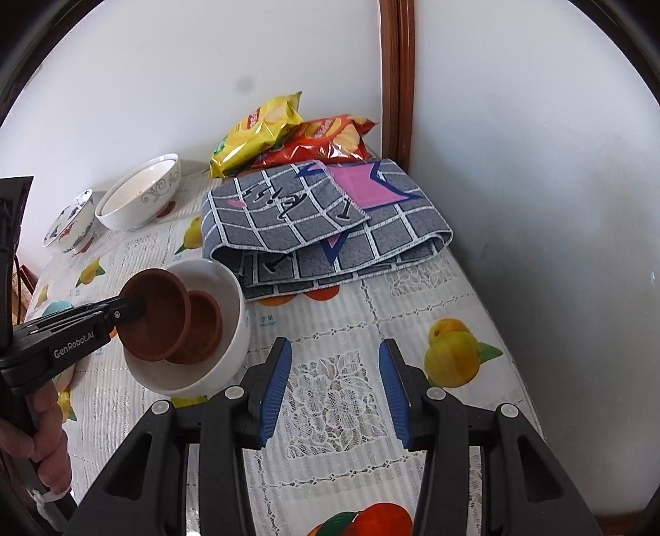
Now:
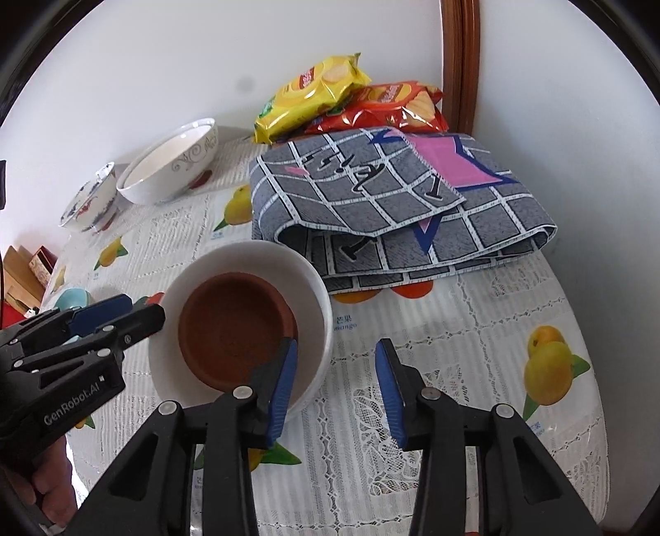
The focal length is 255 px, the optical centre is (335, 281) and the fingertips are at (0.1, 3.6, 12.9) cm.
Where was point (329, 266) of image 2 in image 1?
[254, 277]
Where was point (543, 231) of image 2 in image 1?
[436, 237]
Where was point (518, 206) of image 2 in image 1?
[415, 218]
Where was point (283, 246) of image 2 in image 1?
[216, 263]
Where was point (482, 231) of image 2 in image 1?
[380, 242]
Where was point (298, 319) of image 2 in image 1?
[224, 320]
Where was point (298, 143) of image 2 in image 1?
[240, 179]
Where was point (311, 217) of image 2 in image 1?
[236, 240]
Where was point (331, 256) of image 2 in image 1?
[256, 270]
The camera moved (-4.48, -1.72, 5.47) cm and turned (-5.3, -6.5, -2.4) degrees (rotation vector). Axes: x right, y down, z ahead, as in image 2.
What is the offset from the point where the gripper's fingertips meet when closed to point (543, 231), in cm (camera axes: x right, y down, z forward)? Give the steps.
Match in image 1: (436, 237)
Lens distortion: too large to triangulate
Depth by eye ≈ 15.5 cm
Right of the camera ≈ 17.3 cm
Down from the camera ≈ -4.1 cm
Offset = (right, down, depth) − fingertips = (17.3, -4.1, 15.5) − (0.1, 3.6, 12.9) = (17.2, -7.7, 2.6) cm
Between the fingers? no
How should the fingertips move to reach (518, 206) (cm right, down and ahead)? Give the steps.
Match in image 1: (415, 218)
Lens distortion: too large to triangulate
Depth by eye ≈ 16.6 cm
Right of the camera ≈ 15.3 cm
Down from the camera ≈ -6.3 cm
Offset = (right, down, depth) − fingertips = (15.3, -6.3, 16.6) − (0.1, 3.6, 12.9) = (15.2, -9.9, 3.7) cm
Between the fingers? no
